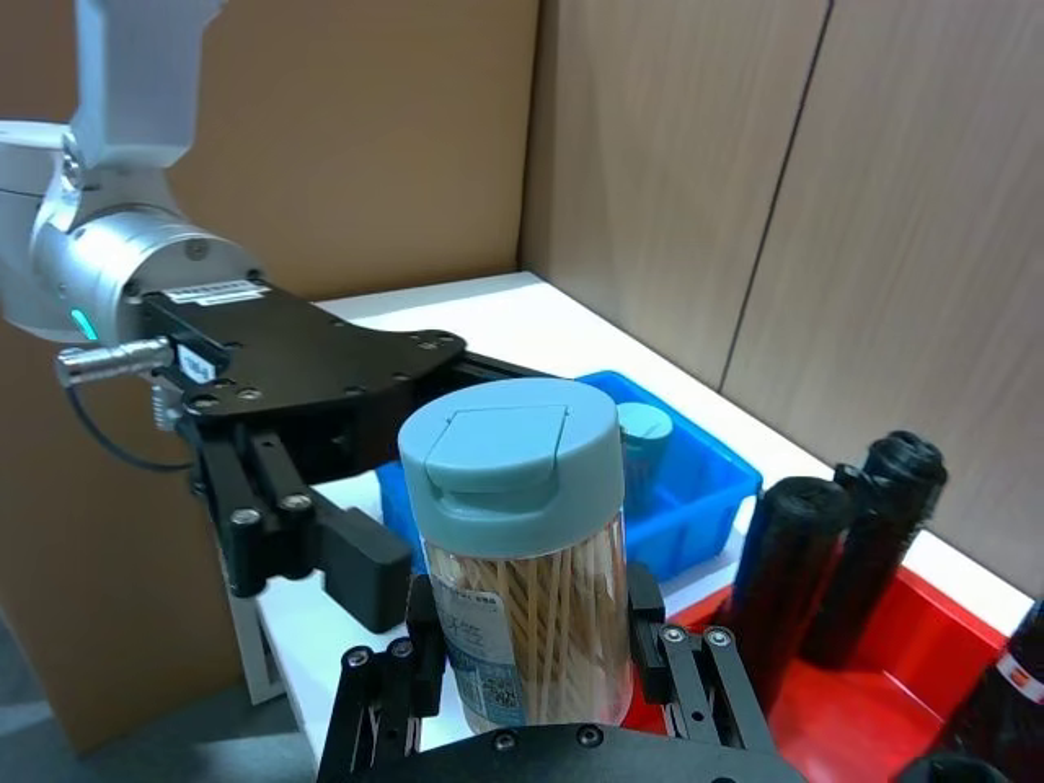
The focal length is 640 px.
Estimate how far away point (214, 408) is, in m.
0.15
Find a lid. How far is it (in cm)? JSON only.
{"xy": [513, 464], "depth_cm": 11.6}
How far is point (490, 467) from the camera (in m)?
0.12
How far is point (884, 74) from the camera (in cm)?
48.1
